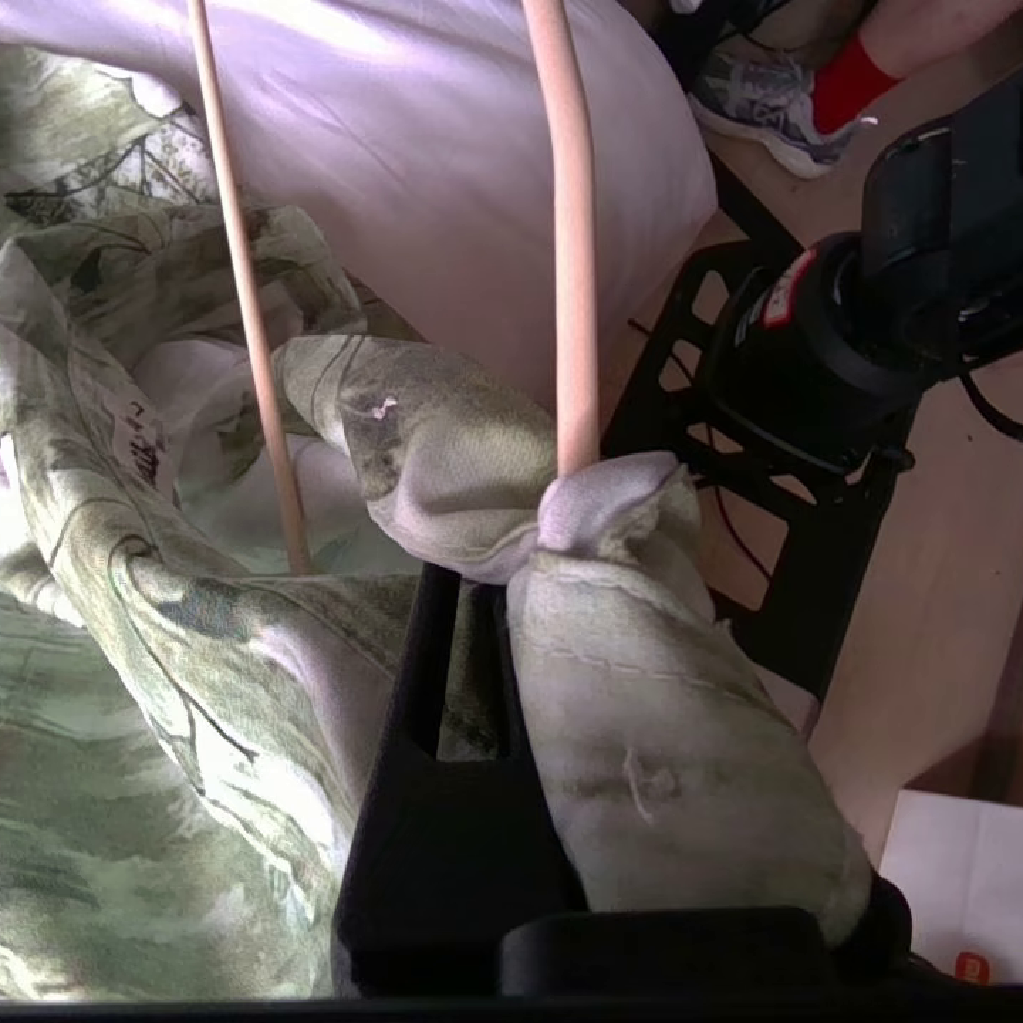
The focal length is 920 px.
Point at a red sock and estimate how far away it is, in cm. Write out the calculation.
Pixel: (850, 83)
Endpoints: (815, 114), (873, 62)
Apparent span = sqrt((873 - 815)^2 + (114 - 62)^2) = 78 px
Physical span ≈ 10.1 cm
Distance from the camera = focal length * physical span / apparent span = 920 * 10.1 / 78 = 119.1 cm
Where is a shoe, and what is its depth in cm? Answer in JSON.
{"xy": [749, 94], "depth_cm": 130.6}
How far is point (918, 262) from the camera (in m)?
0.360
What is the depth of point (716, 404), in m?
0.480
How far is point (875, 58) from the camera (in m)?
1.163
